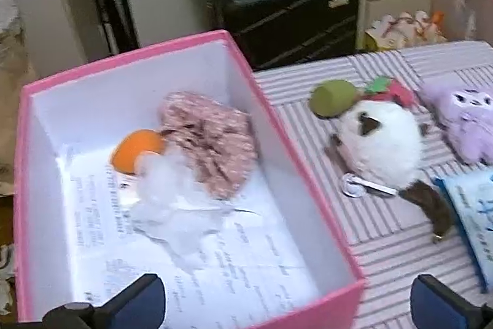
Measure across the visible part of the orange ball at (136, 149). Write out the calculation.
True size ≈ 5.3 cm
Edge pixels: (113, 169), (159, 132)
Size in pixels = √((159 - 113)² + (169 - 132)²) = 59 px
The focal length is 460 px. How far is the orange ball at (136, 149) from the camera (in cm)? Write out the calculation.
Depth = focal length × true size / size in pixels = 460 × 5.3 / 59 = 41.3 cm
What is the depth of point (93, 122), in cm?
42.0
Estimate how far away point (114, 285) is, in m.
0.350
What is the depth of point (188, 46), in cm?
40.4
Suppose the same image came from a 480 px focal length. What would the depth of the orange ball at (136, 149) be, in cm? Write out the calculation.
Depth = focal length × true size / size in pixels = 480 × 5.3 / 59 = 43.1 cm
